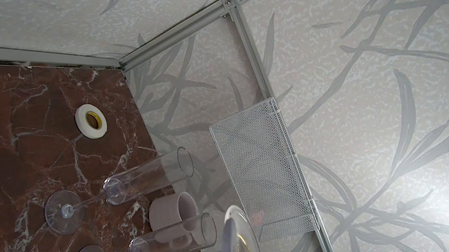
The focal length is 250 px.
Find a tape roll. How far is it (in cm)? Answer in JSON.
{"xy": [91, 121], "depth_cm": 55.1}
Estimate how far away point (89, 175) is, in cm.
50.1
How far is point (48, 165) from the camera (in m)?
0.433
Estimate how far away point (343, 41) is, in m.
0.653
